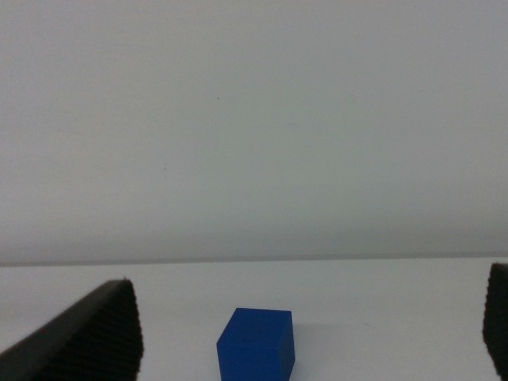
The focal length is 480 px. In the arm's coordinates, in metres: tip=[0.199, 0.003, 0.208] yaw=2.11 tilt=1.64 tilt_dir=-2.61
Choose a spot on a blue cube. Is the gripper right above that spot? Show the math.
Blue cube: pixel (257, 344)
Spot straight below the gripper: below the image
Offset right in the image ≈ -0.041 m
Offset up in the image ≈ 0.220 m
Image right, in the arm's axes = (cos(yaw), sin(yaw)) = (cos(2.11), sin(2.11)) = (-0.513, 0.858)
Image up, in the arm's axes = (-sin(yaw), cos(yaw)) = (-0.858, -0.513)
Move = offset right * image right + offset up * image up = -0.041 * (-0.513, 0.858) + 0.220 * (-0.858, -0.513) = (-0.168, -0.148) m
Goal = tip + move = (0.199, 0.003) + (-0.168, -0.148) = (0.031, -0.145) m
Length of the move = sqrt((-0.168)^2 + (-0.148)^2) = 0.224 m
Lined up (within 0.02 m)? 0.224 >= 0.02, so no
